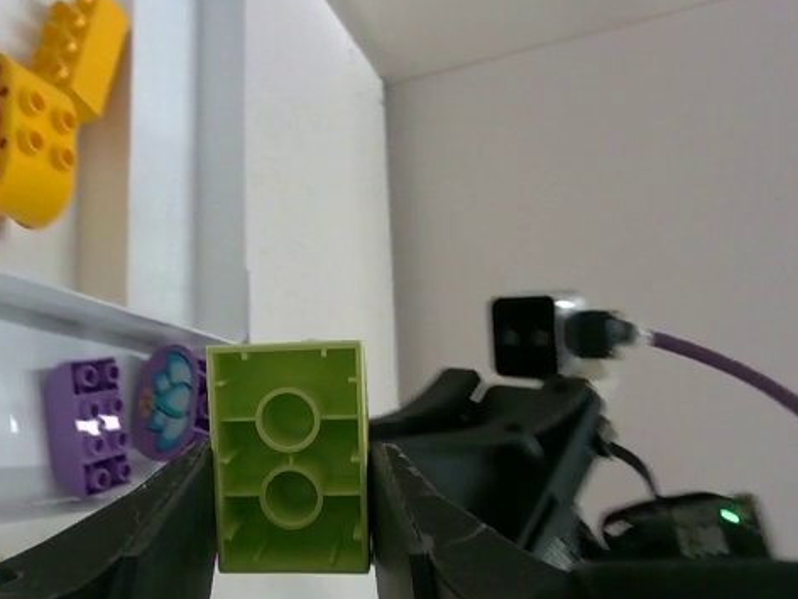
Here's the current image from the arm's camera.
**The purple lego @ (x=88, y=442) is fixed. To meet it, should the light green brick @ (x=284, y=403) go farther from the camera or closer to the camera? Select one of those two.
A: farther
B: closer**
A: farther

**Which way along the image's horizontal axis does the purple lego @ (x=88, y=442) need to go to meet the light green brick @ (x=284, y=403)? Select left or right.
A: right
B: left**
A: right

**Looking at the gripper camera image, is the purple lego @ (x=88, y=442) wider than 1 centimetre?
A: Yes
B: No**
A: Yes

